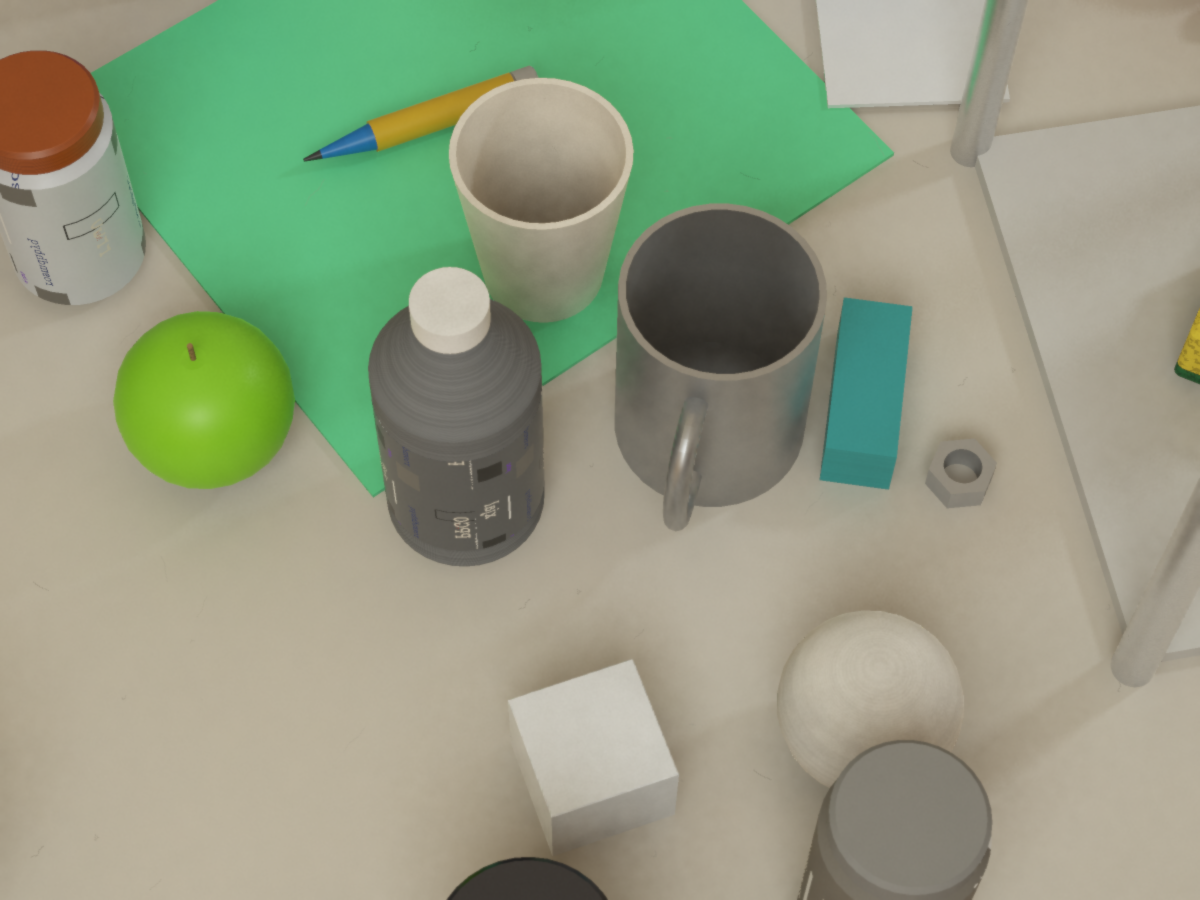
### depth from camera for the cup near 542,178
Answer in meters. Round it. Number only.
1.08

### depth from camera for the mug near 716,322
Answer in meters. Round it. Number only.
1.06

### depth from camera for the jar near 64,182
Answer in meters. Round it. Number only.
1.00

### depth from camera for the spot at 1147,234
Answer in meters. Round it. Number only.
1.10

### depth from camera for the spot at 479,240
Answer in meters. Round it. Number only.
1.04

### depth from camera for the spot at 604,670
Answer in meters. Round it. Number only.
0.96

